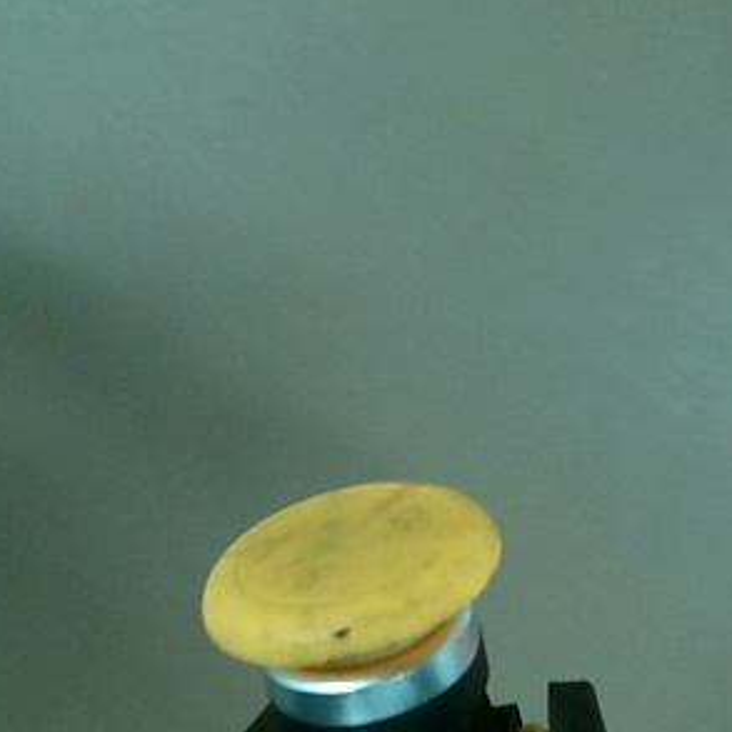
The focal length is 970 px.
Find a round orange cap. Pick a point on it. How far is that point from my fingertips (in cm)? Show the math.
Where the fingertips would meet: at (429, 730), depth: about 16.4 cm
Round orange cap: at (358, 638), depth: about 11.9 cm
Forward = object depth - fingertip depth = 11.9 - 16.4 = -4.5 cm
Right of the fingertips: about -0.6 cm
Down from the fingertips: about -2.8 cm
Straight-line distance = sqrt(forward^2 + right^2 + down^2) = sqrt((-4.5)^2 + (-0.6)^2 + (-2.8)^2) = 5.3 cm
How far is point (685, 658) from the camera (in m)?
0.489
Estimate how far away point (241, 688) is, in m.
0.496
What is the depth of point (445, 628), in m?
0.127
